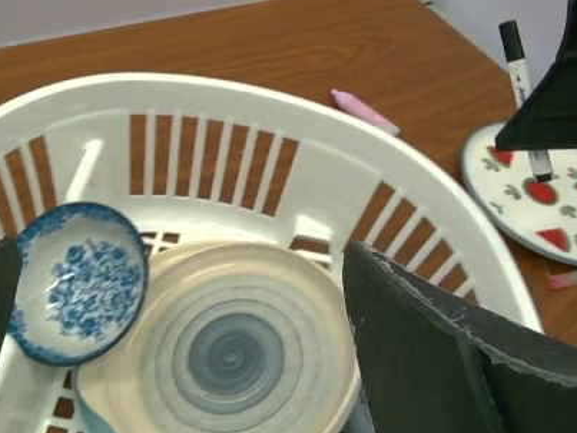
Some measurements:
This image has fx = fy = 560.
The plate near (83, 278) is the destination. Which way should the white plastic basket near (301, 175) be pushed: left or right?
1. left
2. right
1.
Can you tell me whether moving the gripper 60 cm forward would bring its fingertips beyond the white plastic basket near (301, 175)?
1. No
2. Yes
2.
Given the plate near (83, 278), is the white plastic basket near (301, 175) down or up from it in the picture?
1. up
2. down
1.
